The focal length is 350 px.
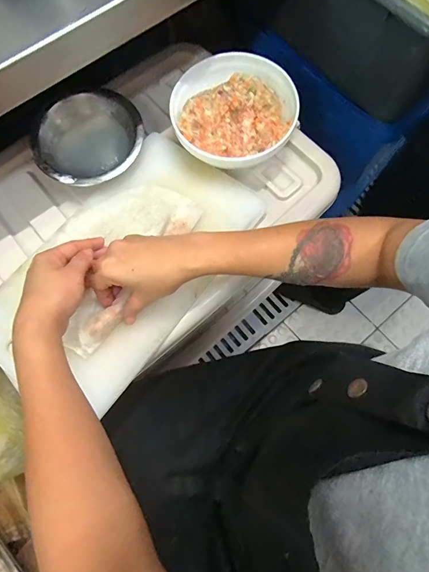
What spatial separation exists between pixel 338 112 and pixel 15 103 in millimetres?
563

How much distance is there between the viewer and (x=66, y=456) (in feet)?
0.845

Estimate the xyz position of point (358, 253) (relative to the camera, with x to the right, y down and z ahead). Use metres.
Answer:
(0.142, -0.032, 0.340)

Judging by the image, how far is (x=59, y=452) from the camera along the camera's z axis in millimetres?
258

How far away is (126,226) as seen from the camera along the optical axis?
0.461 m

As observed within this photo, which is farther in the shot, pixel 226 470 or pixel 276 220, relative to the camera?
pixel 276 220

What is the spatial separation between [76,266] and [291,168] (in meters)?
0.330

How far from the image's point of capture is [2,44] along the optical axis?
469mm

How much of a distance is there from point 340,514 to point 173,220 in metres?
0.347

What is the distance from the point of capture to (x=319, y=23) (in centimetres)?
54.1

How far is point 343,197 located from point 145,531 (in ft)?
2.590

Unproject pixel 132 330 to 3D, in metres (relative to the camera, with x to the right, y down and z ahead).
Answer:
(-0.098, 0.053, 0.413)

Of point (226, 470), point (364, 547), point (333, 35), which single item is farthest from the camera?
point (333, 35)

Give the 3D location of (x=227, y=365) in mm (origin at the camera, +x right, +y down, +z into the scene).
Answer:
(19, 116, 504)

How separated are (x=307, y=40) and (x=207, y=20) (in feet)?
0.658

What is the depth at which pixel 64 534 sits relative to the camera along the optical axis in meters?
0.225

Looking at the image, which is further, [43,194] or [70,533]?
[43,194]

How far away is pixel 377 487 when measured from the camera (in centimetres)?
19.0

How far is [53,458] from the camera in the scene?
25.5cm

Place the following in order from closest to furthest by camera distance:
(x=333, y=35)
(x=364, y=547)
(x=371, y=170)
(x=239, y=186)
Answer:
(x=364, y=547) → (x=239, y=186) → (x=333, y=35) → (x=371, y=170)

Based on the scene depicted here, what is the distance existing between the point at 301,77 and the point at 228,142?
0.312m

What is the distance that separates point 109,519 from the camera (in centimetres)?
24.1

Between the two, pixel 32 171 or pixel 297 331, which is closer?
pixel 32 171
